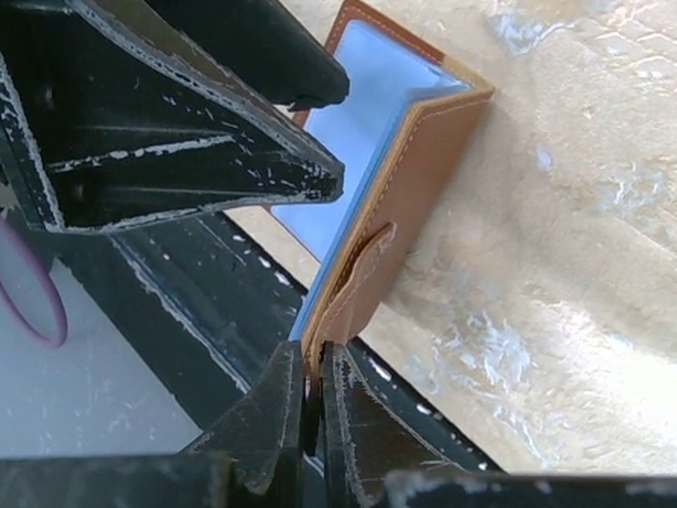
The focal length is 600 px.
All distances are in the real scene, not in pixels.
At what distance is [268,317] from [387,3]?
0.15 m

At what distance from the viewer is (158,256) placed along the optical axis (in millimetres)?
342

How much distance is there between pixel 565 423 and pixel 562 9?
0.15 meters

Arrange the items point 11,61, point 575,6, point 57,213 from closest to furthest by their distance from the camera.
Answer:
point 11,61 < point 57,213 < point 575,6

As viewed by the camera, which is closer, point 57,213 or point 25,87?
point 25,87

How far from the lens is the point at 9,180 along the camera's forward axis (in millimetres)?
146

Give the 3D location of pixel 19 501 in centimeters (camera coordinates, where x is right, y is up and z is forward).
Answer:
(-1.7, -1.3, 3.1)

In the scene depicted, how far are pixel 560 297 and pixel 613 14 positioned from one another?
0.317ft

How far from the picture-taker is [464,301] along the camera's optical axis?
0.24 meters

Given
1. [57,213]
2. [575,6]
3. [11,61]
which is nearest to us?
[11,61]

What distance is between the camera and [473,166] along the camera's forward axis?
9.21 inches

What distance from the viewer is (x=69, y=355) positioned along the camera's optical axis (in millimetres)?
402

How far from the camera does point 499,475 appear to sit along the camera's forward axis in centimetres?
3.3

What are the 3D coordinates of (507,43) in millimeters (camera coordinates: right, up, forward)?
(61, 76, 222)

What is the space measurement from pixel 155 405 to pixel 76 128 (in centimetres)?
24.0

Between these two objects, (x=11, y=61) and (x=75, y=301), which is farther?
(x=75, y=301)

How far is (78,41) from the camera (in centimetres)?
13.5

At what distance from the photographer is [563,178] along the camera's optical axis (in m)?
0.21

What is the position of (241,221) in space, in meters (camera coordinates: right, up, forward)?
(-0.050, 0.017, 0.306)

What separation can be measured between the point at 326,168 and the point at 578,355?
0.395 ft

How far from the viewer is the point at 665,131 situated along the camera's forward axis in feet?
0.64

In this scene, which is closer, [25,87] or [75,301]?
[25,87]

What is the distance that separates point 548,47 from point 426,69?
44 mm
